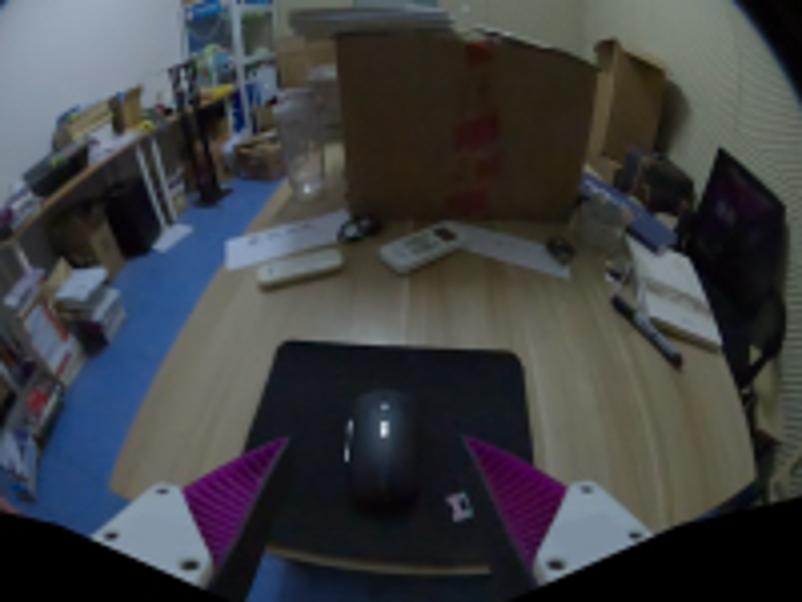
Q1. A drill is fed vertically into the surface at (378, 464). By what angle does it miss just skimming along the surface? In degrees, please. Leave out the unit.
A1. 79

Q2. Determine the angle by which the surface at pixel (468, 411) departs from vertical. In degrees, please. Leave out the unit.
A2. 88

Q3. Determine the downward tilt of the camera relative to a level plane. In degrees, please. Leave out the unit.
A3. 43

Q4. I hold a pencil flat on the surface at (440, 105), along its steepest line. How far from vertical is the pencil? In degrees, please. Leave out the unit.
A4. 1

